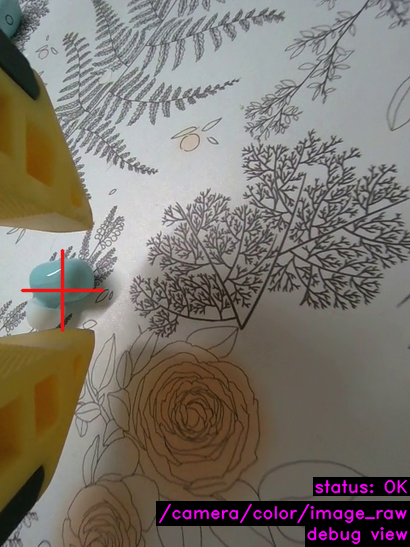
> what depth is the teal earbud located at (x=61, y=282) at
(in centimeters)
Approximately 10.6 centimeters.
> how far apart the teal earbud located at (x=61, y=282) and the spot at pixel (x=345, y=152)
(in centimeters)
Approximately 9.6 centimeters.
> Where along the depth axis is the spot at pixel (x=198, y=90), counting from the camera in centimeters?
Approximately 12.3 centimeters.
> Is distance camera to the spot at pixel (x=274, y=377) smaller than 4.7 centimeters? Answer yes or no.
No.
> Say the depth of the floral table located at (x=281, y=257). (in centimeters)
Approximately 9.7 centimeters.
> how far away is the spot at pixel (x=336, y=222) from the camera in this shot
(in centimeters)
Approximately 9.4 centimeters.
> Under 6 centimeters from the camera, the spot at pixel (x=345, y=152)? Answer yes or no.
No.
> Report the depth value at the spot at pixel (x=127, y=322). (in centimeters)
Approximately 10.8 centimeters.
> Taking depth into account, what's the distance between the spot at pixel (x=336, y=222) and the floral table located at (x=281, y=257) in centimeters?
Approximately 1.8 centimeters.
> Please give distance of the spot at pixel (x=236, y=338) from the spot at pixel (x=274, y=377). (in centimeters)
Approximately 1.5 centimeters.
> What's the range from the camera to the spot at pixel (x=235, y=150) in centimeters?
Approximately 11.1 centimeters.
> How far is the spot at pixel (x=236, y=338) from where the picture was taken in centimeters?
Approximately 9.5 centimeters.
